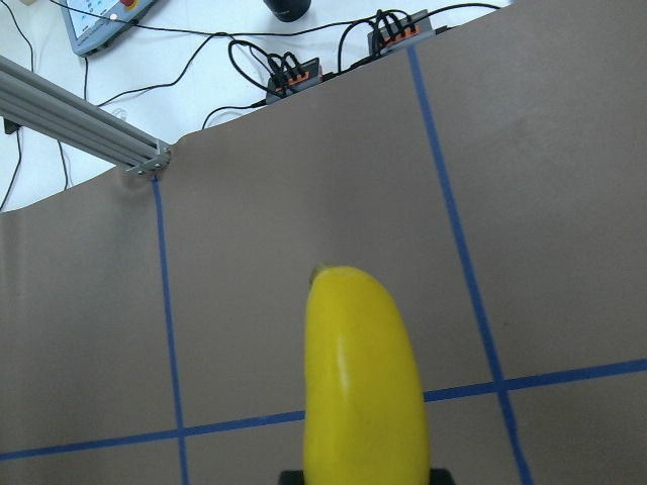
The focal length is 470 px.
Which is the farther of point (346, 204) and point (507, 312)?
point (346, 204)

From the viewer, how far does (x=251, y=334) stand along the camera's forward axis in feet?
1.857

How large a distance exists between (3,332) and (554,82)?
2.786 ft

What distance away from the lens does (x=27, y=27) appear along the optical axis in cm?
106.5

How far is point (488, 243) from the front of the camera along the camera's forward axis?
481 millimetres

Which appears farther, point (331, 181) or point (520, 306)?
point (331, 181)

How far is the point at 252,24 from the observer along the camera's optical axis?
31.03 inches

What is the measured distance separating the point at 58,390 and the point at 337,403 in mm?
676

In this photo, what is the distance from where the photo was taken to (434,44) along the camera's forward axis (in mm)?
548

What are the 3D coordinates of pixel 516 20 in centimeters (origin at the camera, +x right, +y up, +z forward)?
(21.3, 24.4, 51.6)

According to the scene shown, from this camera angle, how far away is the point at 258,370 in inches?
21.78

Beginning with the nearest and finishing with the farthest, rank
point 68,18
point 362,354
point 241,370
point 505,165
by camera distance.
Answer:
1. point 362,354
2. point 505,165
3. point 241,370
4. point 68,18

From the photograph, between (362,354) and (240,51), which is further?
(240,51)

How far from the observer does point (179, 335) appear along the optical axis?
606mm

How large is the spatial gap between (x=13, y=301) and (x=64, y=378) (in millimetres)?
174

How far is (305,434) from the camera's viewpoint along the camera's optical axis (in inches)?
5.88

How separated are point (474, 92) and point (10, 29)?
44.10 inches

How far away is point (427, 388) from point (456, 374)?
0.034m

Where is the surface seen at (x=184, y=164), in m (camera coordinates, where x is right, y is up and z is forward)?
(-0.197, 0.108, 0.660)

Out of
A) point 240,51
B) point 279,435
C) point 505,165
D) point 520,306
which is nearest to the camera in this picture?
point 520,306

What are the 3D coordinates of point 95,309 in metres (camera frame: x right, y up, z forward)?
(-0.329, -0.099, 0.671)

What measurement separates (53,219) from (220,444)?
0.455 metres

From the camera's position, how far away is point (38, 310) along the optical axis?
2.345 ft
